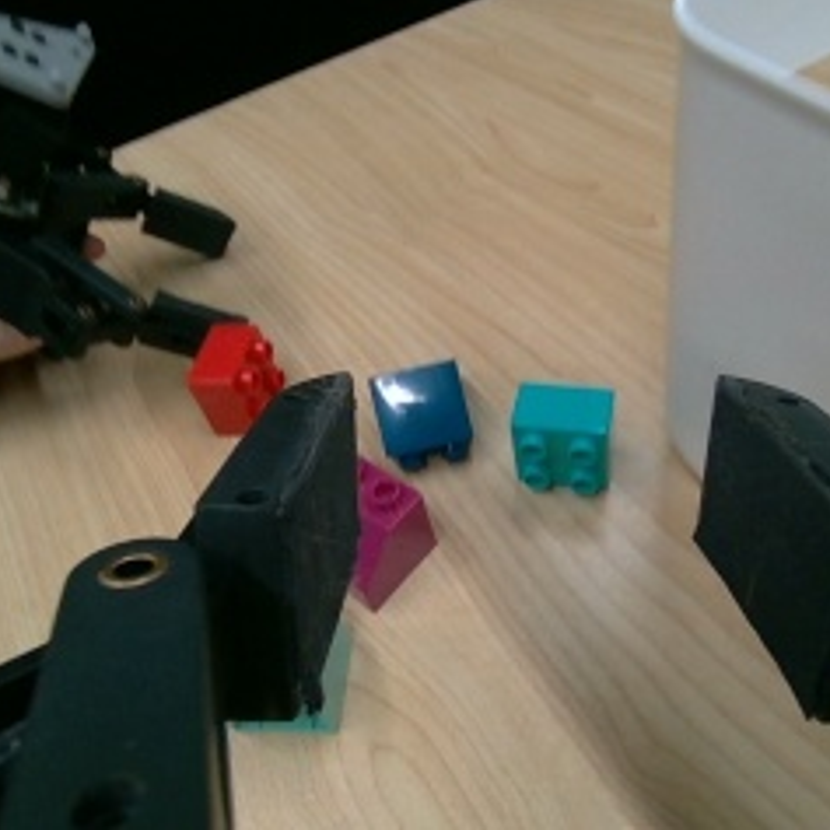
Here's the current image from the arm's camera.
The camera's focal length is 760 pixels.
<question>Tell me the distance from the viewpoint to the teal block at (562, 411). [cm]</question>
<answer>Around 24.6cm.</answer>
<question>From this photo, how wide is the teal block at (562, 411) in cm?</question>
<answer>Around 3.1cm.</answer>
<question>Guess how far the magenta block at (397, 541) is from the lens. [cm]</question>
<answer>Around 23.4cm.</answer>
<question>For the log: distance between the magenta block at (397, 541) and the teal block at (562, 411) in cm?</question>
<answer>Around 6.6cm.</answer>
